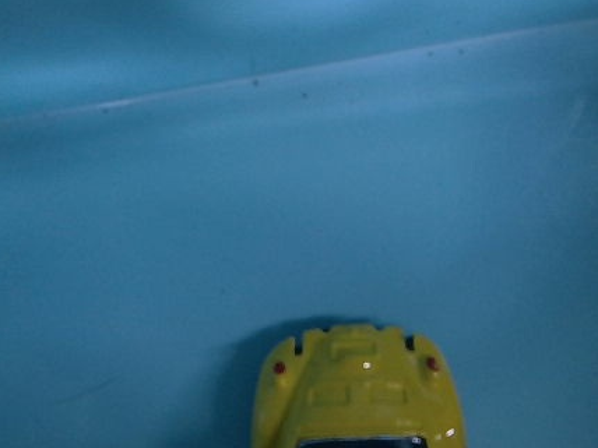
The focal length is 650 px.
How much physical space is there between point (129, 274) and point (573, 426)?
11.5cm

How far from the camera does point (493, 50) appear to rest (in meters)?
0.15

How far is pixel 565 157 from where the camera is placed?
149mm

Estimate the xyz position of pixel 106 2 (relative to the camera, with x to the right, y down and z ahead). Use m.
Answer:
(-0.037, -0.043, 0.127)

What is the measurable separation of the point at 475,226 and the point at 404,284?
2.1 centimetres

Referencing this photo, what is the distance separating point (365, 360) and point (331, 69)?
6.6 cm

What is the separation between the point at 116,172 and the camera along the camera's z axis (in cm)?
15.2

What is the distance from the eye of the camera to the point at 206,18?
13.5cm

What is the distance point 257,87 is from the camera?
0.15 metres

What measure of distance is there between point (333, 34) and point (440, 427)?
0.283 ft

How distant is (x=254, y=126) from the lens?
0.493 feet

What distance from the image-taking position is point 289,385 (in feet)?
0.45

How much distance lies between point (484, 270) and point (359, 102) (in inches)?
1.94

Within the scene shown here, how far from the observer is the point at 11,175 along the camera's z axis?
0.502 ft

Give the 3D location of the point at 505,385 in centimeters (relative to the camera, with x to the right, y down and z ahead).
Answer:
(5.0, 4.0, 15.7)

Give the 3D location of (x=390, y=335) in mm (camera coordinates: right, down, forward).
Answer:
(20, 25, 143)

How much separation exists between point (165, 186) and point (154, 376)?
1.85 inches

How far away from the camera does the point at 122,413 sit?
6.29 inches
